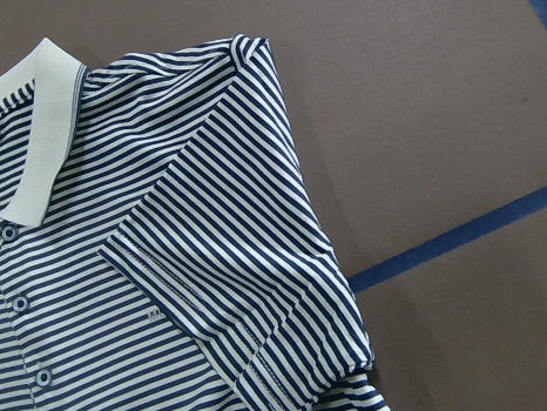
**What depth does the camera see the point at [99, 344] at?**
34 centimetres

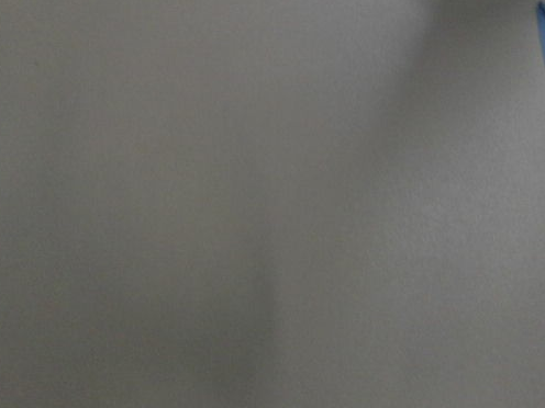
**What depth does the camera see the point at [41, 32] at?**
28 centimetres

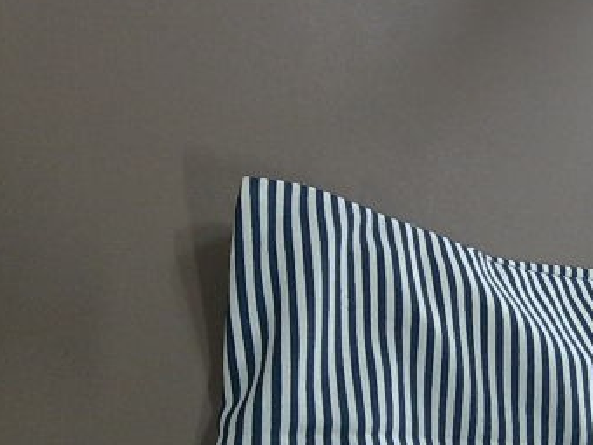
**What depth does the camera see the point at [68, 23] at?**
31 centimetres

